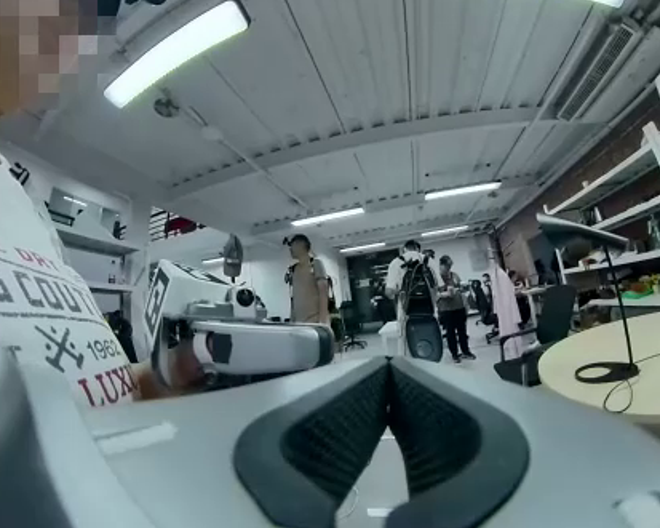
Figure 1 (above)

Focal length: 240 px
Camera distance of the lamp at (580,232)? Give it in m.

~0.48 m

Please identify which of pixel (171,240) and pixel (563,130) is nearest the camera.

pixel (563,130)

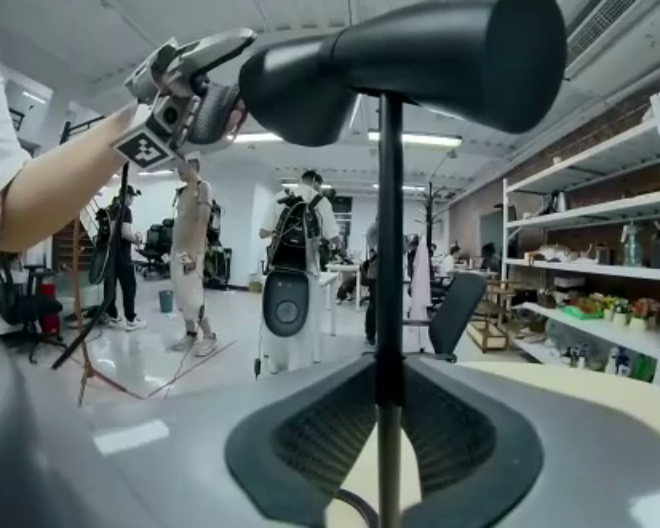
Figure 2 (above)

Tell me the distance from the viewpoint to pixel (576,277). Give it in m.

~1.56 m

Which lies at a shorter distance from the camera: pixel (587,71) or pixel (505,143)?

pixel (587,71)

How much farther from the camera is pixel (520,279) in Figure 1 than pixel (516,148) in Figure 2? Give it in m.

1.32 m

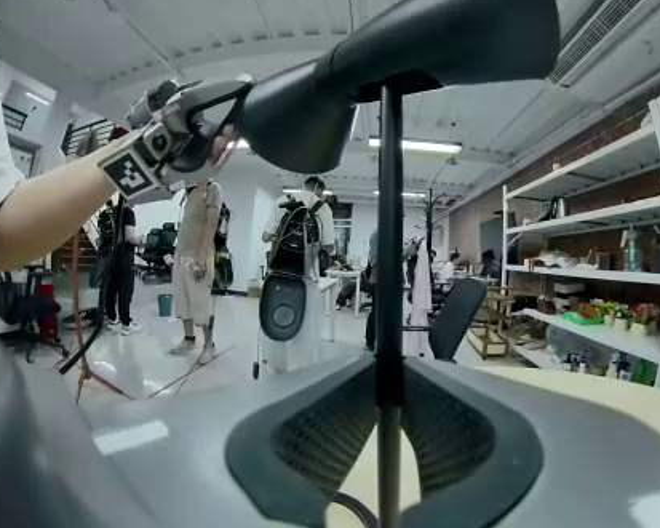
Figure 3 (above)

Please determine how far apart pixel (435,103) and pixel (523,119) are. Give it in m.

~1.18 m

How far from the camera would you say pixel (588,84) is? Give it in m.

~0.89 m

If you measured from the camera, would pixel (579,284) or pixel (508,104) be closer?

pixel (579,284)

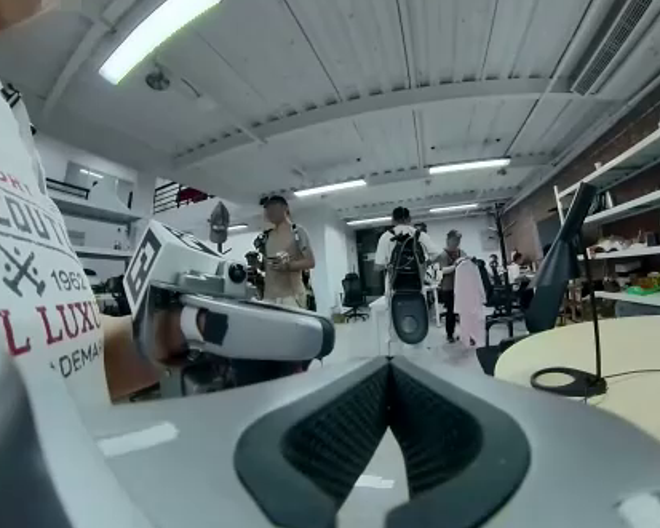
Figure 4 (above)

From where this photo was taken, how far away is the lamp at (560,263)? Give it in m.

~0.39 m

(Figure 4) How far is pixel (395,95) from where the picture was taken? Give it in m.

~1.99 m

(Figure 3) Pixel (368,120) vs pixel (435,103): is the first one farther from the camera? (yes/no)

yes

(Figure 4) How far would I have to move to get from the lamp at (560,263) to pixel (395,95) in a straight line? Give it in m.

~2.31 m

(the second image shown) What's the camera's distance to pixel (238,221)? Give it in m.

~5.20 m

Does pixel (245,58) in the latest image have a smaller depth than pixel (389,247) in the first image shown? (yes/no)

yes

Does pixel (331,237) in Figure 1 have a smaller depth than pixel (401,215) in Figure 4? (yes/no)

no

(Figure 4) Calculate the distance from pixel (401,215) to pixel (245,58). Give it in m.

~1.99 m

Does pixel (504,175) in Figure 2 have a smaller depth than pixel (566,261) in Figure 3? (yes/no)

no

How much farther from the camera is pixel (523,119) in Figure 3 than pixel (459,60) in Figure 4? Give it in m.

0.56 m

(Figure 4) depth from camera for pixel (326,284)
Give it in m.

~5.69 m

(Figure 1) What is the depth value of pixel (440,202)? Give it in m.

~4.21 m

